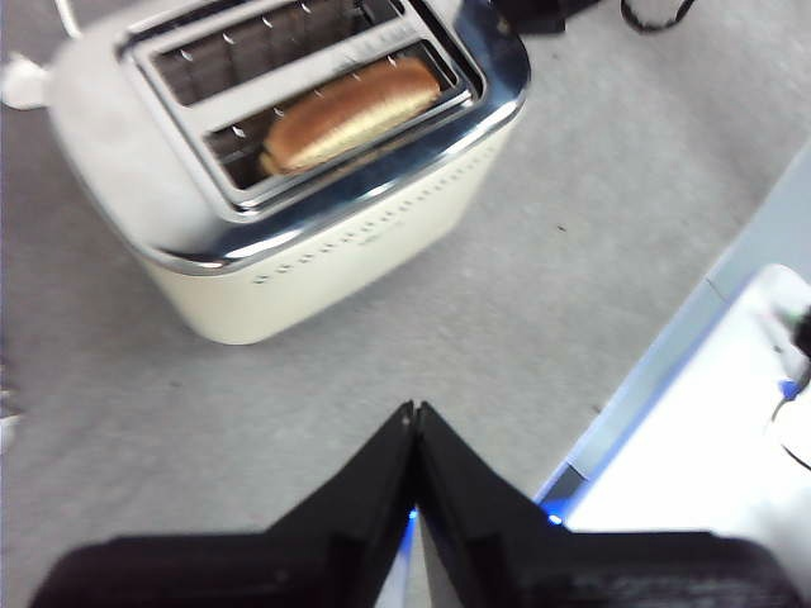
The bread: how wide?
(A) 0.9 inches
(B) 1.4 inches
-> B
how long is the bread actually, not in the image
(A) 19.2 inches
(B) 4.0 inches
(C) 6.8 inches
(D) 11.4 inches
-> B
Measure the toaster at (292, 256) to the bread at (373, 100), straight line.
(A) 2.2 inches
(B) 3.6 inches
(C) 5.9 inches
-> B
